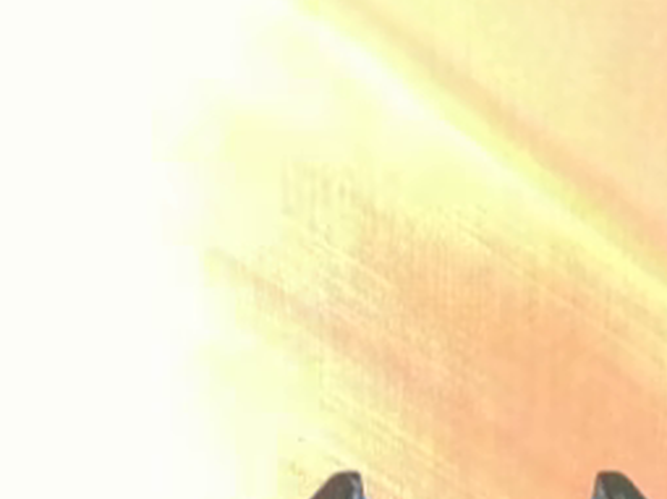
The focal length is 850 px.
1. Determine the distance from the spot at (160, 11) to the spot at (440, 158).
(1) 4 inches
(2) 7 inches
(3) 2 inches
(1)
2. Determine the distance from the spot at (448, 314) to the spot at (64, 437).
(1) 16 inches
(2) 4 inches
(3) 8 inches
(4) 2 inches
(2)
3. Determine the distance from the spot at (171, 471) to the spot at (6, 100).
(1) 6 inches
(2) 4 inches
(2)
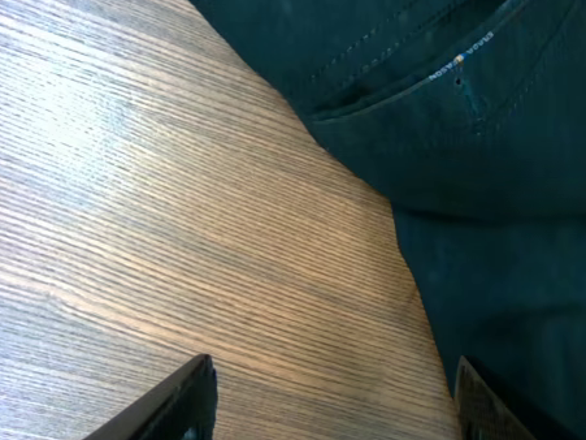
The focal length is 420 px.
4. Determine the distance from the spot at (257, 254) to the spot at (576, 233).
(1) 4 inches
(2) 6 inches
(2)
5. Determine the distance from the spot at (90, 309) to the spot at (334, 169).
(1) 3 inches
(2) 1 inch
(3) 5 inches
(3)
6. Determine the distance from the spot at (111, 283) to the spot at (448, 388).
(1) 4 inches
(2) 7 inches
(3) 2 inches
(2)
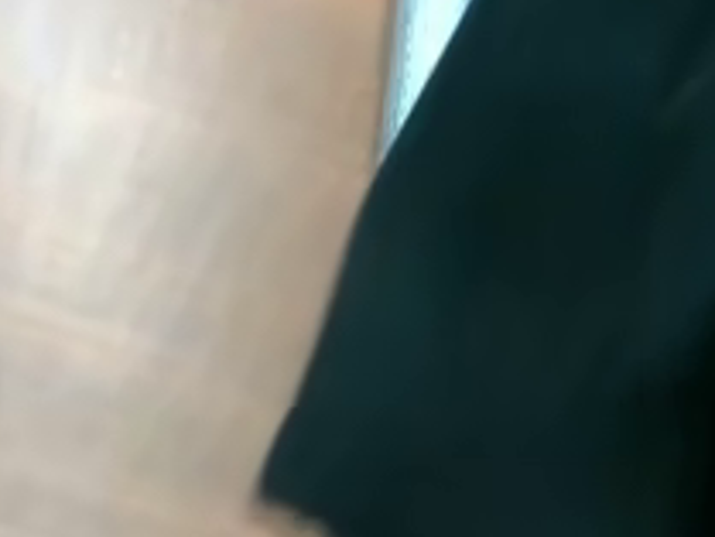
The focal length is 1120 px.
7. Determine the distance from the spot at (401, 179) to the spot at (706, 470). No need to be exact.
3 inches.
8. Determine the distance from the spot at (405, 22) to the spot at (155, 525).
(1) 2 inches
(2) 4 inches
(2)
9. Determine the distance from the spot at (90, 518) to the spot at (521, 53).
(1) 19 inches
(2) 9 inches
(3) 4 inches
(3)
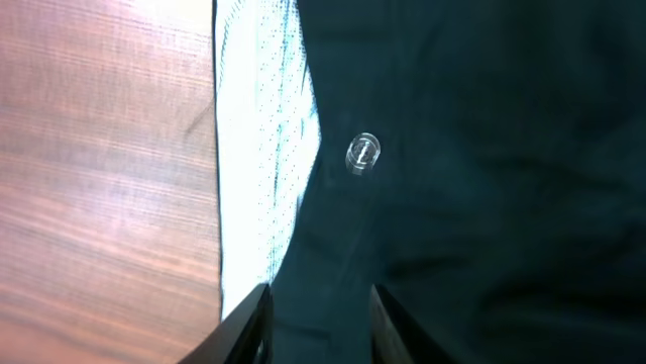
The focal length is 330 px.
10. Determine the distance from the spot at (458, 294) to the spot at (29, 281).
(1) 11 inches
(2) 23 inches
(1)
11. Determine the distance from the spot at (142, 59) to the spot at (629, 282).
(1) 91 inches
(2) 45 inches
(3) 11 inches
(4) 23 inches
(3)
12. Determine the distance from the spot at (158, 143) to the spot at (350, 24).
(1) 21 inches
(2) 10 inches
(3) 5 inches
(3)
